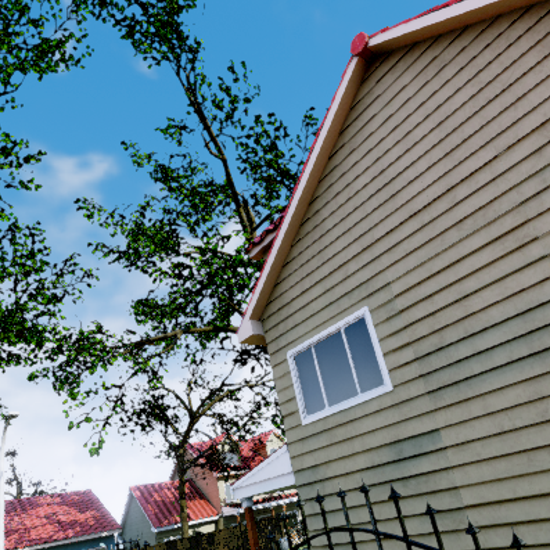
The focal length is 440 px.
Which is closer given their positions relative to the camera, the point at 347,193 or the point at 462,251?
the point at 462,251

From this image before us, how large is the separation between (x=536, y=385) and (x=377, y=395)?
2207 millimetres

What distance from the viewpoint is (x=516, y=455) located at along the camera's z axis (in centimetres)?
495

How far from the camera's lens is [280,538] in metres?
28.9

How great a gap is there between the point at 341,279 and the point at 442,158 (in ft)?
7.63

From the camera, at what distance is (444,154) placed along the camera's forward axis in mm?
6537

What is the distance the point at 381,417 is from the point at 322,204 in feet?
12.8

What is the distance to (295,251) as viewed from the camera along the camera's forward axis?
857cm

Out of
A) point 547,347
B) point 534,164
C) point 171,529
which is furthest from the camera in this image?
point 171,529

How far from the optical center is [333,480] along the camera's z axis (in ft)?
22.5

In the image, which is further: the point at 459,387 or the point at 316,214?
the point at 316,214

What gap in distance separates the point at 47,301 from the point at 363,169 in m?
10.9

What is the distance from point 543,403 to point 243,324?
5.55m

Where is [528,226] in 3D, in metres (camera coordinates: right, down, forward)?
(3.03, -0.54, 5.46)

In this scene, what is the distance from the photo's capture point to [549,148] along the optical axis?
5.49 metres

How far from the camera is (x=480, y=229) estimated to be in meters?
5.92

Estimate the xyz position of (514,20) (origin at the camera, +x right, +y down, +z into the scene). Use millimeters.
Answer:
(3037, -3166, 6170)

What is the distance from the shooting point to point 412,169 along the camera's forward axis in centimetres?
691

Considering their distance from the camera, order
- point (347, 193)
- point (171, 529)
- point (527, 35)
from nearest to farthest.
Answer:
point (527, 35) → point (347, 193) → point (171, 529)

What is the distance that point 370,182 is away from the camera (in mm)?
7496

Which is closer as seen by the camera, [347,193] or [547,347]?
[547,347]

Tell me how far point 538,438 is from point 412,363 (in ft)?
6.01

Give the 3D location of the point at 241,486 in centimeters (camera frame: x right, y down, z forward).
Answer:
(-69, 437, 858)
